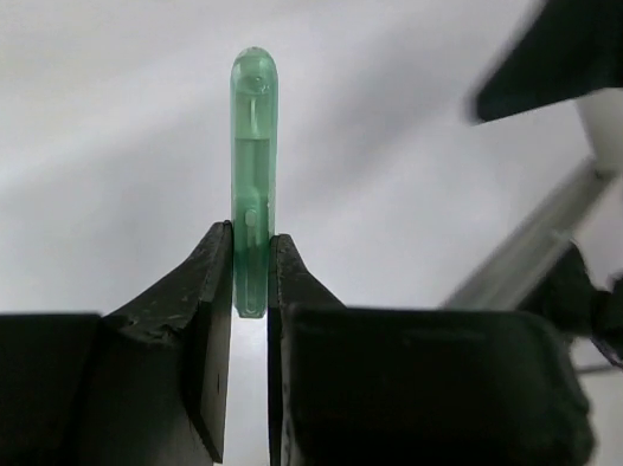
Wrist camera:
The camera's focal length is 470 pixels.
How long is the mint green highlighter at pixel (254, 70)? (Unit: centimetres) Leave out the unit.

8

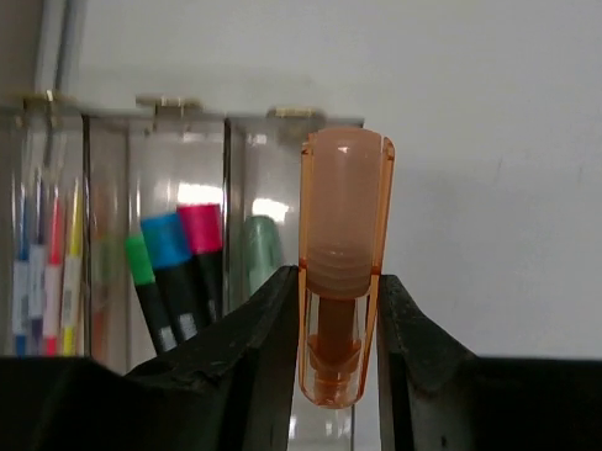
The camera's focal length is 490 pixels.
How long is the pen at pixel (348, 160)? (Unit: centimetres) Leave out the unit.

8

